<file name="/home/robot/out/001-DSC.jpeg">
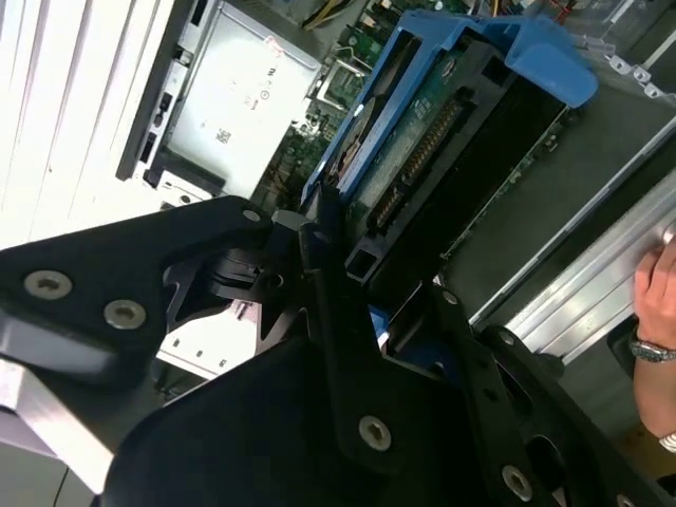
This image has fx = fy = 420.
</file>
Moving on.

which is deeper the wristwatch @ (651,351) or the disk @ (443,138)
The wristwatch is more distant.
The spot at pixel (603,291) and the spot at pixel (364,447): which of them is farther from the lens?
the spot at pixel (603,291)
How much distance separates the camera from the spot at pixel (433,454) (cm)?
Somewhere near 7.1 centimetres.
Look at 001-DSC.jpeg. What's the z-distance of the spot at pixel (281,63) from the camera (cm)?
29.6 centimetres or so.
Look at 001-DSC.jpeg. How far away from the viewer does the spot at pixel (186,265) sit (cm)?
About 9.5 centimetres.
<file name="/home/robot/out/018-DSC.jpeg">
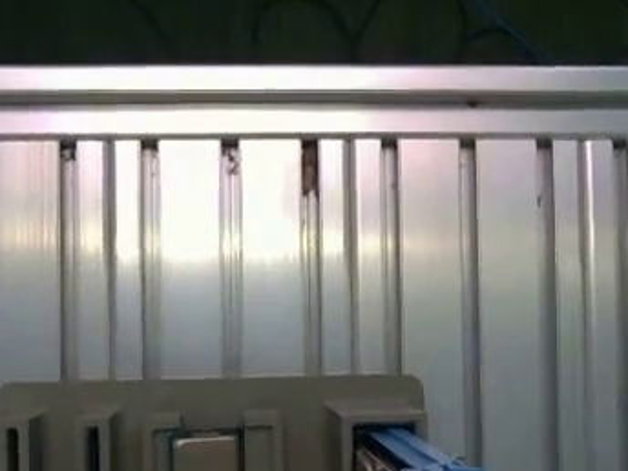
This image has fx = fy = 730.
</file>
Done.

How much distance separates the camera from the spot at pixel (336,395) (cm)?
About 34.7 centimetres.
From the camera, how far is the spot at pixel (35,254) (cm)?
About 34.8 centimetres.
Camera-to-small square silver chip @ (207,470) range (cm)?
It's 32.6 centimetres away.
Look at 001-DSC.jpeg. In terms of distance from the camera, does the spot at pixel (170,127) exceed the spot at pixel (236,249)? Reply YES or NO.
YES
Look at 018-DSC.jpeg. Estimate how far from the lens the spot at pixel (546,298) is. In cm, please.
I'd say 37.8 centimetres.
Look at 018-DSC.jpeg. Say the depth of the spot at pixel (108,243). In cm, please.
The camera is 35.6 centimetres from the spot at pixel (108,243).
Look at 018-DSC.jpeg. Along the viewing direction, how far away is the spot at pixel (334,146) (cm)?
The depth is 37.2 centimetres.
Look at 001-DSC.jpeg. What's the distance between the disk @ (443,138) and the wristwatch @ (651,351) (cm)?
roughly 66.7 centimetres
